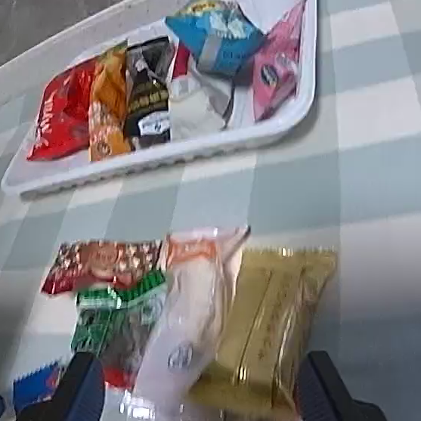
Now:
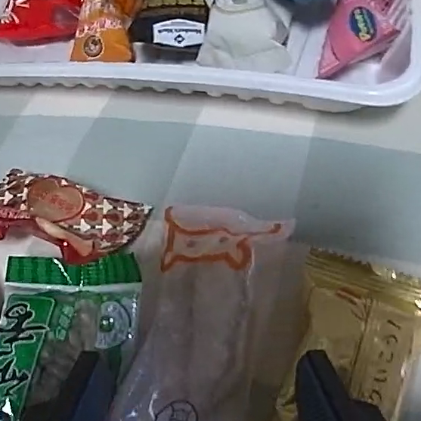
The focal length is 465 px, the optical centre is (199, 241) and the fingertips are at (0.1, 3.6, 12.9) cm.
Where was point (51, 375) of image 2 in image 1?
[110, 356]
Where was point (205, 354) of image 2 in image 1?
[196, 313]
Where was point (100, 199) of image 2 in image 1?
[128, 246]
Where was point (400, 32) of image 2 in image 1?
[296, 71]
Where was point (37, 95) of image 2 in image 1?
[75, 192]
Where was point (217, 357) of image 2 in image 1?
[204, 314]
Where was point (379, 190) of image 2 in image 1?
[304, 185]
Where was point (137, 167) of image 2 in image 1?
[149, 220]
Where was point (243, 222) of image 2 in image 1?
[216, 233]
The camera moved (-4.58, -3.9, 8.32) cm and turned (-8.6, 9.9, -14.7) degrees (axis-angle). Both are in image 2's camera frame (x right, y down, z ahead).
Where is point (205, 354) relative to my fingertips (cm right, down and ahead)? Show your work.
Same point in image 1: (196, 313)
Lens distortion: small
Without the rotation = (196, 313) rotated by (8.6, -9.9, 14.7) degrees = (106, 230)
Parallax in y = 230 - 354 = -124 px
Pixels from centre = 230 - 241 = -11 px
Depth = (focal length * move down - pixels from centre * move ahead) / parallax = (465 * (-3.9) - (-11) * 8.32) / (-124) = (-1813.5 - (-91.52)) / (-124) = -1721.98 / (-124) = 13.9 cm
Right of the camera = (x - centre x) * depth / focal length = (205 - 199) * 13.9 / 465 = 0.2 cm
Down from the camera = (y - centre y) * depth / focal length = (354 - 241) * 13.9 / 465 = 3.4 cm
From the fingertips = (right, down, depth) - fingertips = (0.2, 3.4, 13.9) - (0.1, 3.6, 12.9) = (0.1, -0.2, 1.0) cm
Between the fingers? maybe
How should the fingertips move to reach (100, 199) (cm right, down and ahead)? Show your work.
Same point in image 1: (128, 246)
Lens distortion: small
Without the rotation = (128, 246) rotated by (8.6, -9.9, 14.7) degrees = (52, 145)
Parallax in y = 145 - 199 = -54 px
Pixels from centre = 145 - 241 = -96 px
Depth = (focal length * move down - pixels from centre * move ahead) / parallax = (465 * (-3.9) - (-96) * 8.32) / (-54) = (-1813.5 - (-798.72)) / (-54) = -1014.78 / (-54) = 18.8 cm
Right of the camera = (x - centre x) * depth / focal length = (100 - 199) * 18.8 / 465 = -4.0 cm
Down from the camera = (y - centre y) * depth / focal length = (199 - 241) * 18.8 / 465 = -1.7 cm
From the fingertips = (right, down, depth) - fingertips = (-4.0, -1.7, 18.8) - (0.1, 3.6, 12.9) = (-4.1, -5.3, 5.9) cm
Between the fingers? no
